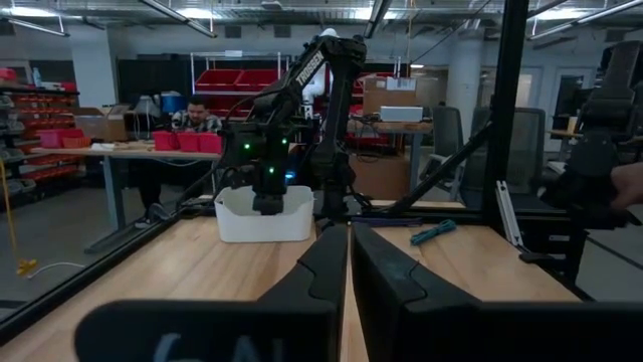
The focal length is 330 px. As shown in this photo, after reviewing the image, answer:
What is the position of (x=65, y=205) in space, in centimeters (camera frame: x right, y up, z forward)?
(-278.3, -23.0, 347.1)

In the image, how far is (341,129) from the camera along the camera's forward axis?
74.2cm

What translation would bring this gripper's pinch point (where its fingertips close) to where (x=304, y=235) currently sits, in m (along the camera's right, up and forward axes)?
(-0.048, -0.086, 0.555)

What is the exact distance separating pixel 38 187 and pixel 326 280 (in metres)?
4.867

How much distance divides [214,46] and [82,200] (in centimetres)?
279.8

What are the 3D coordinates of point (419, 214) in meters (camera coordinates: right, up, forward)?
(0.226, -0.072, 0.768)

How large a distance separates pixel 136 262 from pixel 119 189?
2671 millimetres

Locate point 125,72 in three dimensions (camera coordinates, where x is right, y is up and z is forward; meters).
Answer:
(-2.841, 1.593, 4.609)

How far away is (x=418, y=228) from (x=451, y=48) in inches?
190.87

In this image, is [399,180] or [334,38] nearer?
[334,38]

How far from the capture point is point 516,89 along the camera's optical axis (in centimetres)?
68.3

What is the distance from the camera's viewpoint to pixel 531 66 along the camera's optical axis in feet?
15.461

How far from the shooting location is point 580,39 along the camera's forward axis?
15.121ft

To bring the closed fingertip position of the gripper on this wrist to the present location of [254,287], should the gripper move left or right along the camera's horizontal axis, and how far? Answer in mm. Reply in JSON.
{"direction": "left", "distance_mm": 113}

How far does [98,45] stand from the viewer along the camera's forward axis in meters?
4.784

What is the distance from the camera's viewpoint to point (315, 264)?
74 millimetres

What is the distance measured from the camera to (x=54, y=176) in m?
3.889

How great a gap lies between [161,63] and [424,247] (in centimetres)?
505.0

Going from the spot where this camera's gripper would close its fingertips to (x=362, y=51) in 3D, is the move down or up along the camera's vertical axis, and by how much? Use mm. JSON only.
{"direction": "up", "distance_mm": 318}

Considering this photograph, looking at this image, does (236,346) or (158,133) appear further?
(158,133)

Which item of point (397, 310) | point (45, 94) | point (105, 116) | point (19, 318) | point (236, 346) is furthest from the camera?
point (45, 94)

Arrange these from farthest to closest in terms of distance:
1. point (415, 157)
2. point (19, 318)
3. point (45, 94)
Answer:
point (45, 94) → point (415, 157) → point (19, 318)

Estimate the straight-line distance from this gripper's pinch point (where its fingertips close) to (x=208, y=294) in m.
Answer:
0.421

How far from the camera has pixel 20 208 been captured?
3341mm

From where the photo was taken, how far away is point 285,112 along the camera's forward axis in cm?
60.3

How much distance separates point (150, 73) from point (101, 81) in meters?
0.918

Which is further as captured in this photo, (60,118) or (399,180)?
(60,118)
